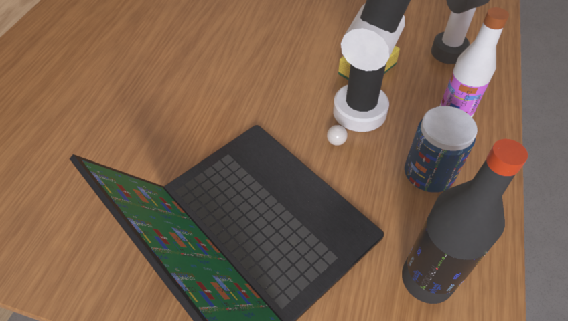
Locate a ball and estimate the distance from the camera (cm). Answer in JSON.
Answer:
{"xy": [337, 135], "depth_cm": 75.7}

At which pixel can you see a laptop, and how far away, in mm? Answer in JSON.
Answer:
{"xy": [240, 230], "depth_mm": 672}

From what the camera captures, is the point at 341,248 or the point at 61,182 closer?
the point at 341,248

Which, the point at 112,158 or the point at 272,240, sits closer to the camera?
the point at 272,240

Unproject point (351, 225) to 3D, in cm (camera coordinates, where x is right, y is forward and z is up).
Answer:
(10.4, 67.4, -10.1)

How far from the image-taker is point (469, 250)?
472 mm

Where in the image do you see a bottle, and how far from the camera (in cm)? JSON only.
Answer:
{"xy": [462, 227], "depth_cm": 45.7}

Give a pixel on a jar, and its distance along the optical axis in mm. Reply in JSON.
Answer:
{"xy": [440, 148], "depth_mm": 636}

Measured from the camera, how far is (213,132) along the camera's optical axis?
2.651ft

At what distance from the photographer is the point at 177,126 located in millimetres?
819

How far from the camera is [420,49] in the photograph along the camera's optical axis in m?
0.938

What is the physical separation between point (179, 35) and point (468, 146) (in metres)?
0.668

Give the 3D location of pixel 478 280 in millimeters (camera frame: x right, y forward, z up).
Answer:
(282, 631, -174)

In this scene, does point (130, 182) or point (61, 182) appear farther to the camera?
point (61, 182)

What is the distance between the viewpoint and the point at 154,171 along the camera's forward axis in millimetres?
758

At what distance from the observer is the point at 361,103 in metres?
0.768

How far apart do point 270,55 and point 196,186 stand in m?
0.362

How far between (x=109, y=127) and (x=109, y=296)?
0.333 meters

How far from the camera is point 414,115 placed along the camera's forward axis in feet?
2.704

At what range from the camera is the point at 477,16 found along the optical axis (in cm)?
100.3

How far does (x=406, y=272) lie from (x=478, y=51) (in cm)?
35.4
